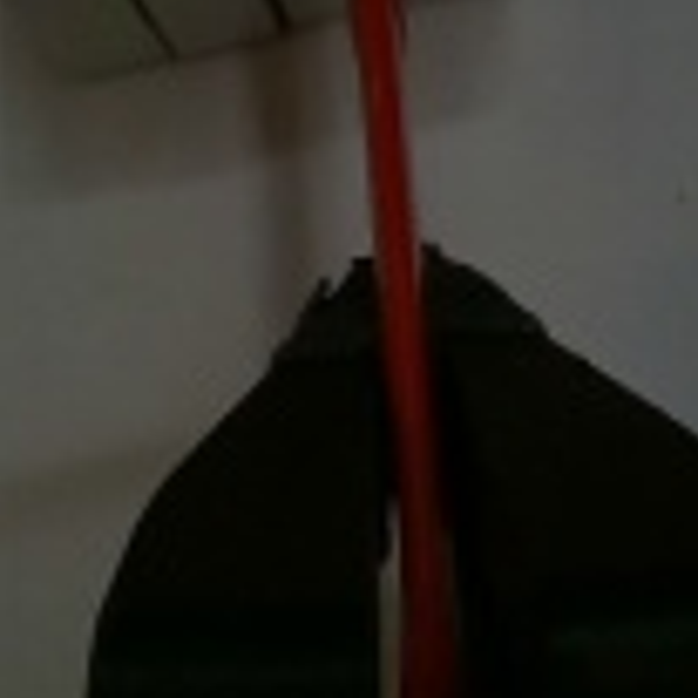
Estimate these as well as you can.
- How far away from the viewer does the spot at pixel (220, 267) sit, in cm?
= 21.3
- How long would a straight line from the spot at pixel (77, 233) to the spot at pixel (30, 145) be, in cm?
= 1.9
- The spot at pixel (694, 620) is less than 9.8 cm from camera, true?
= yep
